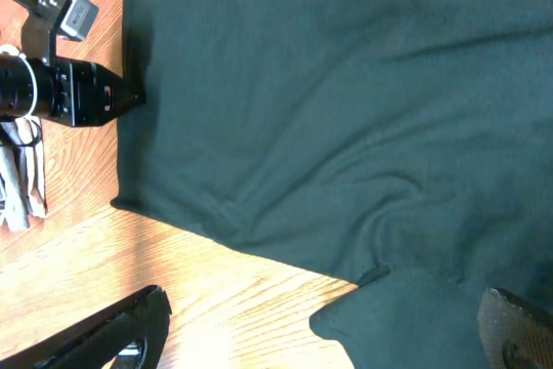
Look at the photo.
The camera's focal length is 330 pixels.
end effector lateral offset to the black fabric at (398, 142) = 0.062 m right
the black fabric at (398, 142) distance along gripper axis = 0.198 m
